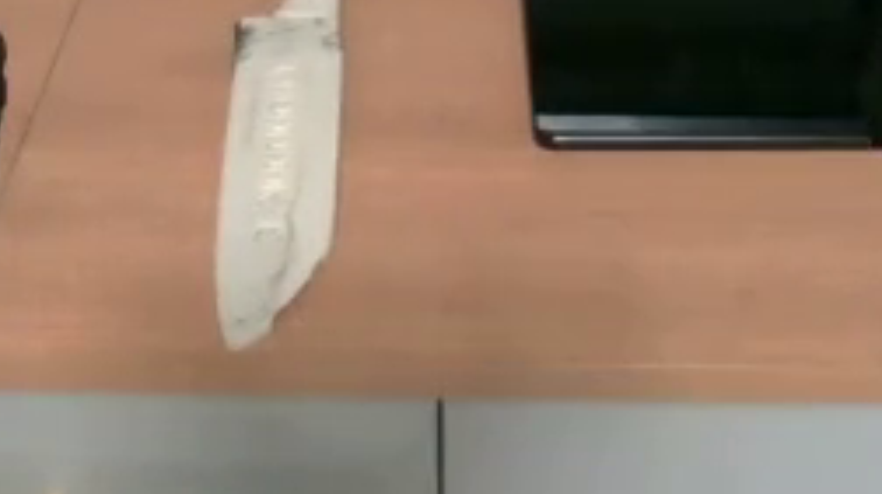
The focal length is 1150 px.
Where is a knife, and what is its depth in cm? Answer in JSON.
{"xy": [288, 124], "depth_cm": 41.3}
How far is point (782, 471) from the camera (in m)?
0.390
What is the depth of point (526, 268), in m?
0.379
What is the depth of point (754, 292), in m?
0.369
